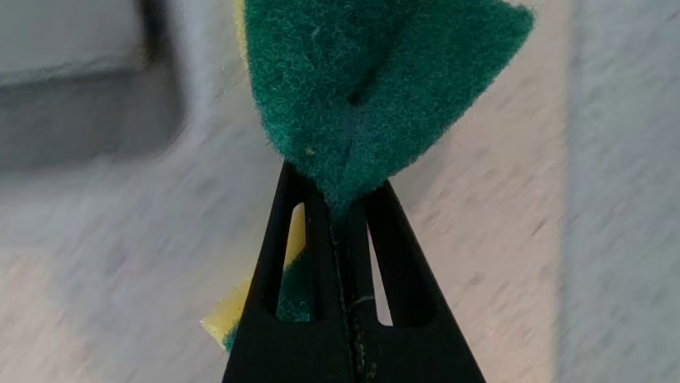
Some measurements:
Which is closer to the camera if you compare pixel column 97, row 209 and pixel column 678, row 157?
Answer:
Going with pixel column 97, row 209.
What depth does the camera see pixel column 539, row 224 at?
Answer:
Looks like 17.1 centimeters.
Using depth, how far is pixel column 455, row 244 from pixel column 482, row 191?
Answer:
1.8 centimeters or so.
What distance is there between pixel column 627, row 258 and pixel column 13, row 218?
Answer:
Estimated: 18.1 centimeters.
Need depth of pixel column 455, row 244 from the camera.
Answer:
Estimated at 16.3 centimeters.
